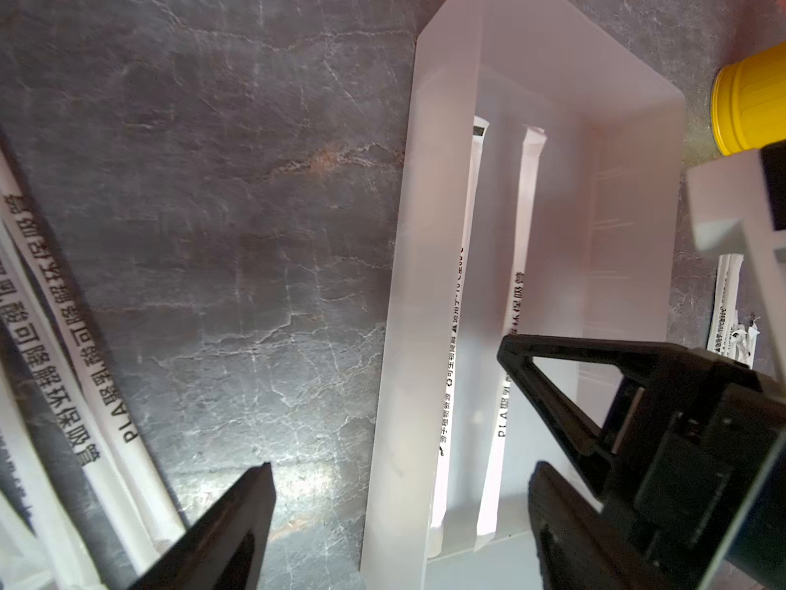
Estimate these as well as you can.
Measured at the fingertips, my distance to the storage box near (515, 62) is 220 mm.
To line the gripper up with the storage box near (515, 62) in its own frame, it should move 71 mm to the right and 114 mm up.
